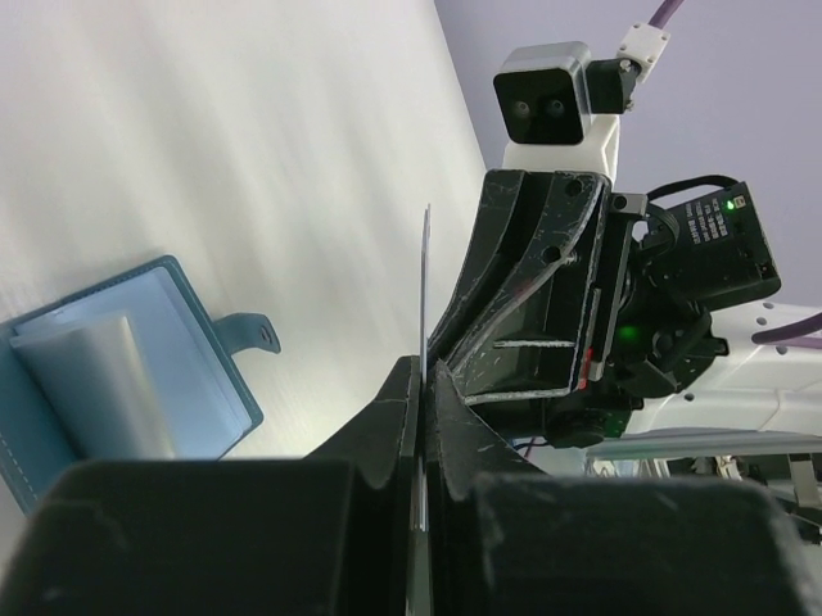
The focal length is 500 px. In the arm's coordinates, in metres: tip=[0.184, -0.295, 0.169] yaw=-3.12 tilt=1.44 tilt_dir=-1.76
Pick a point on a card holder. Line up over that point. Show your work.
Card holder: pixel (130, 345)
Where the gripper would land: (148, 428)
Gap right in the image ≈ -0.017 m
Gap up in the image ≈ 0.033 m
Image right, in the arm's axes = (cos(yaw), sin(yaw)) = (cos(-3.12), sin(-3.12)) = (-1.000, -0.022)
Image up, in the arm's axes = (-sin(yaw), cos(yaw)) = (0.022, -1.000)
Move = gap right × image right + gap up × image up = -0.017 × (-1.000, -0.022) + 0.033 × (0.022, -1.000) = (0.018, -0.033) m
New position = tip + move = (0.184, -0.295) + (0.018, -0.033) = (0.202, -0.328) m
Length of the move = √(0.018² + (-0.033)²) = 0.038 m
Already lined up (within 0.02 m)? 0.038 ≥ 0.02, so no
